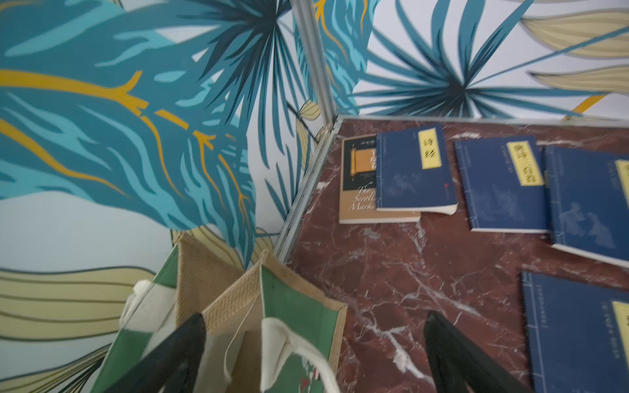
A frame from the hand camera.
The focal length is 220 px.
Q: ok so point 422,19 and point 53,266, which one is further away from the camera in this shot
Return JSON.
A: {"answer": "point 422,19"}
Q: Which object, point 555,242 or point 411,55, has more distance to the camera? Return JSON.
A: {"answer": "point 411,55"}
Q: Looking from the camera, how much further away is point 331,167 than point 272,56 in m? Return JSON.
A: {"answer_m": 0.115}
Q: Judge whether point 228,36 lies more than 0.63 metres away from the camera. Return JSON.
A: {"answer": false}
